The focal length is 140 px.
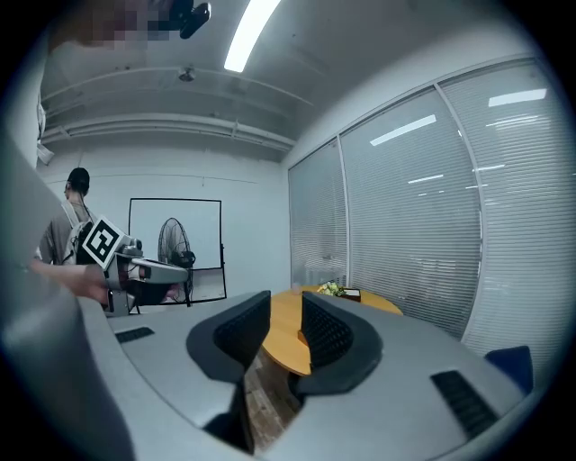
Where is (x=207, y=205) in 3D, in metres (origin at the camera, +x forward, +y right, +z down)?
(1.650, -1.058, -0.289)

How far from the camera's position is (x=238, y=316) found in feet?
0.209

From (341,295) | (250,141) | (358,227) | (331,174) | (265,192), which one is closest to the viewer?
(341,295)

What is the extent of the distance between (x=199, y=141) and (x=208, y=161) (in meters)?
0.420

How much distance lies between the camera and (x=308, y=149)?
6.017 ft

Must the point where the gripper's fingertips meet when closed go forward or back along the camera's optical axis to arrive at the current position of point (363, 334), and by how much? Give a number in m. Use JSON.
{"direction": "back", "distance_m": 0.057}

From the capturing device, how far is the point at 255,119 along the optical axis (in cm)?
208.7

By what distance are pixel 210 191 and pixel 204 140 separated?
94.4 cm

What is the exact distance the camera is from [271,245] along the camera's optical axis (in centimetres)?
232.0

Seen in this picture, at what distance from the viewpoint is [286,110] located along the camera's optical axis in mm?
2046

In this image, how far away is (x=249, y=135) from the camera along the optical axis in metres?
1.826

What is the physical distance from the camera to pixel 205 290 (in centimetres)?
170.6

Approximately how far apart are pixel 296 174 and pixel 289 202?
1.587ft

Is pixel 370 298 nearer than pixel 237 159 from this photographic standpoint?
Yes

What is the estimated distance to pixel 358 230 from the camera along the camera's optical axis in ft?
4.061

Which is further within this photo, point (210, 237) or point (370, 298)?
point (210, 237)

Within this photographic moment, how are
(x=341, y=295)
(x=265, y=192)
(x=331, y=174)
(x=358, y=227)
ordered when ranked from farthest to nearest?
(x=265, y=192) > (x=331, y=174) > (x=358, y=227) > (x=341, y=295)

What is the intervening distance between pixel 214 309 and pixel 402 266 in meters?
1.277

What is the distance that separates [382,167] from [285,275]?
7.113 ft

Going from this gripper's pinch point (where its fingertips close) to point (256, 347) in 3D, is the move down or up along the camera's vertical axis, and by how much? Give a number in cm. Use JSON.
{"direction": "down", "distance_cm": 3.4}

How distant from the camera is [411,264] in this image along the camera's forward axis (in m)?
0.805

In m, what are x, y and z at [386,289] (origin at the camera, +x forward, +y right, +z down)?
(0.960, 0.858, 0.536)

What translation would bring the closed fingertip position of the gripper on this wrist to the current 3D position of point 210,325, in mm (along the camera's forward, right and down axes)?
(-56, -29, -7)

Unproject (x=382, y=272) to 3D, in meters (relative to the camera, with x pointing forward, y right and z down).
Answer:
(1.007, 0.833, 0.391)

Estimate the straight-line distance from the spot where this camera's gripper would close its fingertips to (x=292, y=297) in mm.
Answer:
1140

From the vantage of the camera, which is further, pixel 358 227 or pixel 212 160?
pixel 212 160

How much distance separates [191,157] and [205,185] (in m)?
0.545
